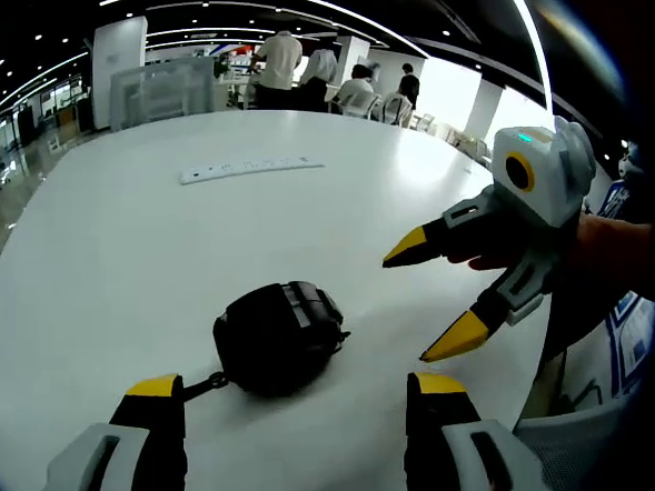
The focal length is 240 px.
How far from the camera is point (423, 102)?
3.776 metres

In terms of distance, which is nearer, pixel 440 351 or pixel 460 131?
pixel 440 351

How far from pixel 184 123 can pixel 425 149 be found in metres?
0.875

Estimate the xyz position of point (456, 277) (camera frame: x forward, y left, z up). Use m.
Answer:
(0.303, -0.187, -0.042)

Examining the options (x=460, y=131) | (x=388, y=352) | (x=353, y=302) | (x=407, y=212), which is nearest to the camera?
(x=388, y=352)

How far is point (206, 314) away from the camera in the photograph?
0.610 ft

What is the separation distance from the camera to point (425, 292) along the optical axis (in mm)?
267

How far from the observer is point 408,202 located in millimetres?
426

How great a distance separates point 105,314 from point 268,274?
18.4 centimetres

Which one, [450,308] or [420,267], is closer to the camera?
[450,308]

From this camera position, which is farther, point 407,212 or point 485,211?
point 407,212

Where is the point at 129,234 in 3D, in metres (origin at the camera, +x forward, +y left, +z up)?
(0.225, 0.252, 0.019)

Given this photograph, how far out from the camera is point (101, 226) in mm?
222

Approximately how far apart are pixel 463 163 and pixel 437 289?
89.3 centimetres

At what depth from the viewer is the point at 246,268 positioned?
0.770ft

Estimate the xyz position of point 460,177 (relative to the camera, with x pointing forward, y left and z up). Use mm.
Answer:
(709, -469, 243)

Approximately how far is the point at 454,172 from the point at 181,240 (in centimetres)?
82.1

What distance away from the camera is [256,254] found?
0.250 m

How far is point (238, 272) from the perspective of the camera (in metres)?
0.228

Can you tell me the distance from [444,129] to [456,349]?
4896 mm

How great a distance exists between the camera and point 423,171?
0.603 meters

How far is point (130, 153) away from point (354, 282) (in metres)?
0.575

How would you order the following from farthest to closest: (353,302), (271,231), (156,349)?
1. (271,231)
2. (353,302)
3. (156,349)
